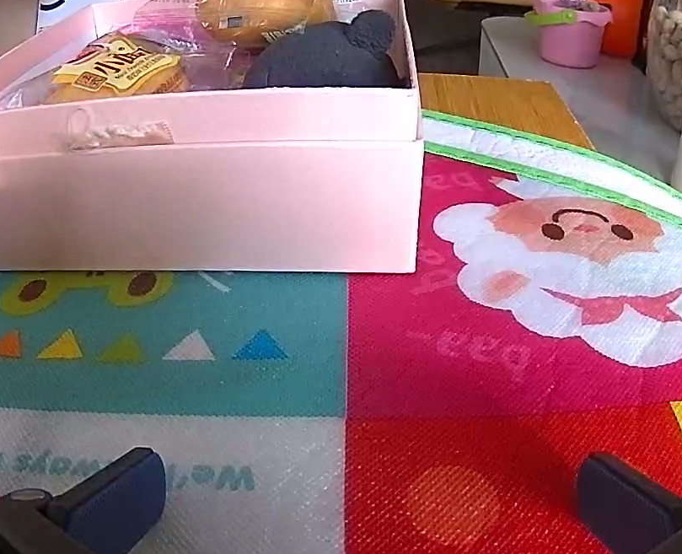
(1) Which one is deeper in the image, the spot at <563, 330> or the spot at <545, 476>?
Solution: The spot at <563, 330>
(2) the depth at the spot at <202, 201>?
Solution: Approx. 8.1 in
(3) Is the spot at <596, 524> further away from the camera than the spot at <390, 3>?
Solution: No
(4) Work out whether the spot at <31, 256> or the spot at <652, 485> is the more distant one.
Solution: The spot at <31, 256>
